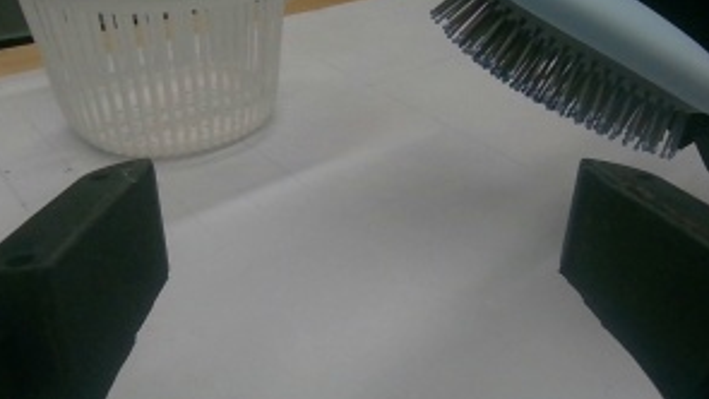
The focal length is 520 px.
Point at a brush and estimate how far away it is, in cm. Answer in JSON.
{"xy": [546, 25], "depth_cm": 18.0}
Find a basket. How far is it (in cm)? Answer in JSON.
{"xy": [152, 8], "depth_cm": 23.2}
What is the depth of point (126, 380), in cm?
18.2
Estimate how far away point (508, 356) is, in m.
0.203
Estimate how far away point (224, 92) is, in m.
0.279
